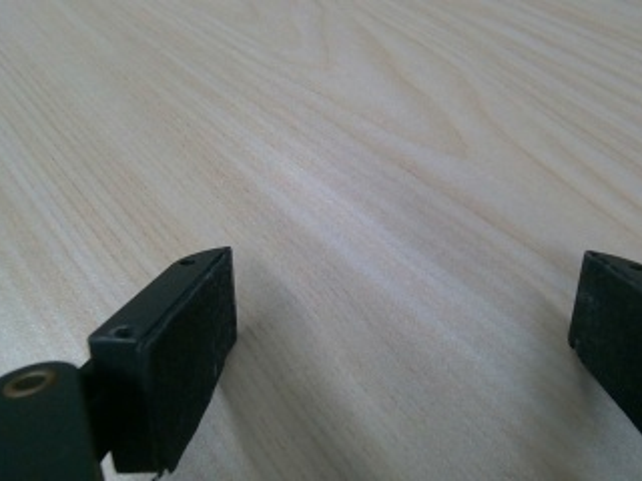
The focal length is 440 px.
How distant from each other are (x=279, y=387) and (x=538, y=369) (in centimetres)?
5.9

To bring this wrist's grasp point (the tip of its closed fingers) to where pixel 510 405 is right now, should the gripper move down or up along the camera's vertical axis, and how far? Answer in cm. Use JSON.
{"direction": "down", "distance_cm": 3.0}

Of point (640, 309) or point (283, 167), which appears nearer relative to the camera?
point (640, 309)

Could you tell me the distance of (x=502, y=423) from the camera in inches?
3.55

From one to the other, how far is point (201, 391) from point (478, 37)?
0.145m

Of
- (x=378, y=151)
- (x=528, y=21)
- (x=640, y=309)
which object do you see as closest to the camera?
(x=640, y=309)

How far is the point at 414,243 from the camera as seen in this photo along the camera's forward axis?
0.370 feet

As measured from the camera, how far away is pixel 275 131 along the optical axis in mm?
136

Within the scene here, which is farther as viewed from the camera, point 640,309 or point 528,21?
point 528,21

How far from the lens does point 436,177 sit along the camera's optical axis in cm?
12.3

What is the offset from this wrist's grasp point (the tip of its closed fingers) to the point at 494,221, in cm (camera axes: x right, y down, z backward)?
(2.8, -1.2, -0.3)

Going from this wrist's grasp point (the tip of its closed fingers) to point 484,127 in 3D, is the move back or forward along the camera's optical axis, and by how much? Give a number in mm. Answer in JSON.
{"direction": "forward", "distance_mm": 19}

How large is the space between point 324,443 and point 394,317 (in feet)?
0.105

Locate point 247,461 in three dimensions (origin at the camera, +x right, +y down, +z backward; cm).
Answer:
(-1.5, 4.6, -9.2)

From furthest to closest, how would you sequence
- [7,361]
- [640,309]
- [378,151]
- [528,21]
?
[528,21] → [378,151] → [7,361] → [640,309]

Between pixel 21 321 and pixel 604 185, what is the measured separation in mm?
157

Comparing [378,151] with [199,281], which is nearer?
[199,281]

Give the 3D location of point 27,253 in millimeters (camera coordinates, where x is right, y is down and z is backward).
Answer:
(-77, 3, -121)

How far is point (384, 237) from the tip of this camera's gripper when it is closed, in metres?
0.008

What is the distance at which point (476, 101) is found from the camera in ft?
0.446

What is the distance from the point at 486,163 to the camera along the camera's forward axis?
0.124m

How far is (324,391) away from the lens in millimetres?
97

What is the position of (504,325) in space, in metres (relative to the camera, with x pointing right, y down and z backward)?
(0.044, 0.020, -0.100)

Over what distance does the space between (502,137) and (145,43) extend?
0.420 feet

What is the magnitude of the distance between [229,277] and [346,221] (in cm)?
4.2

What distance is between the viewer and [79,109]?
5.77 inches

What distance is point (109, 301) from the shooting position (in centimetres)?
11.2
